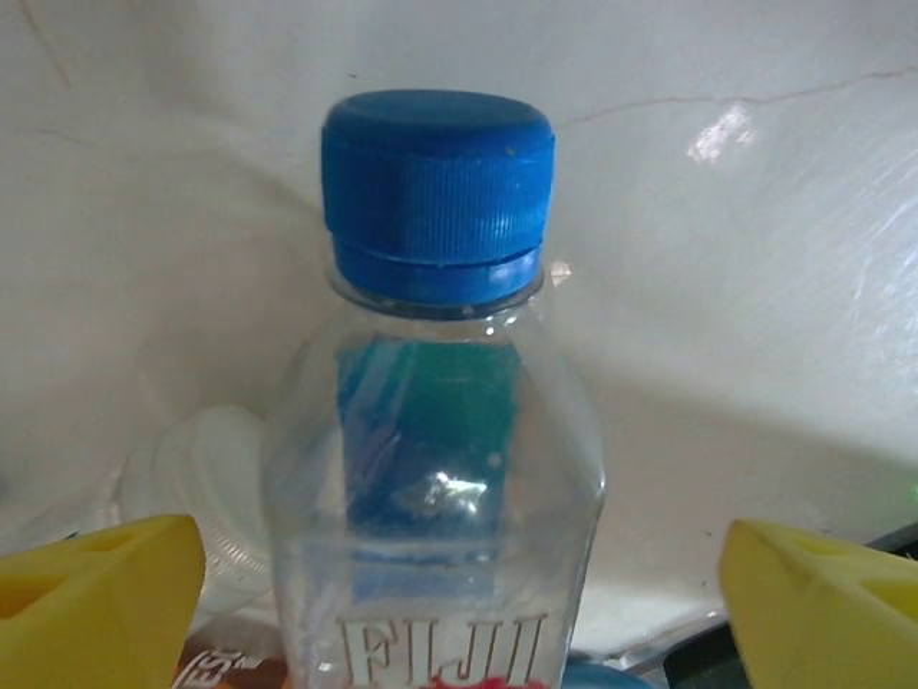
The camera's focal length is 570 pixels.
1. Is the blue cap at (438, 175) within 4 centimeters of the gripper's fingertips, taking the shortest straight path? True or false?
False
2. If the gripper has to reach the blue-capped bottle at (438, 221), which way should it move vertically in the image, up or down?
Up
